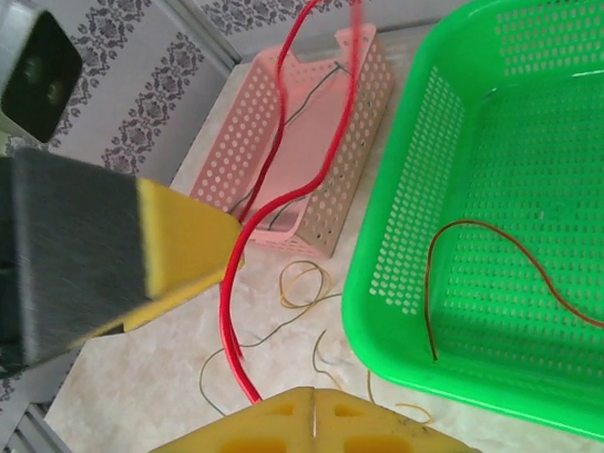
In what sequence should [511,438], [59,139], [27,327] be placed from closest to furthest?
[27,327] → [511,438] → [59,139]

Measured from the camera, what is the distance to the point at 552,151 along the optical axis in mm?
409

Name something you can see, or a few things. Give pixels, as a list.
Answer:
- reddish cable (472, 223)

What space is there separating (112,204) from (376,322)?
26.5 cm

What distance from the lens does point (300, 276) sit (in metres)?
0.519

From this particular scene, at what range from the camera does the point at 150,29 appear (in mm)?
795

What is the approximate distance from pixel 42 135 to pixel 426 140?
1.093 feet

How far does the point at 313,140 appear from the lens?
61.5 cm

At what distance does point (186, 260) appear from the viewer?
0.426 feet

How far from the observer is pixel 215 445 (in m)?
0.068

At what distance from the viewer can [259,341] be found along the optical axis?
19.98 inches

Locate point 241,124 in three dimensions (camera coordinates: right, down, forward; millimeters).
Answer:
(-88, -147, 638)

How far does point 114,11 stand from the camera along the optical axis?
0.747m

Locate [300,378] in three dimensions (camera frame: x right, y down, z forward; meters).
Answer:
(-0.001, 0.160, 0.453)

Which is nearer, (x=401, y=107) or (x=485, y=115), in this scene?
(x=401, y=107)

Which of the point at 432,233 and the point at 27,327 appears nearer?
the point at 27,327

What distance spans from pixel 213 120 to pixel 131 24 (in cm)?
20.7

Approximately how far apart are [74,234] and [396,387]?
1.121 ft
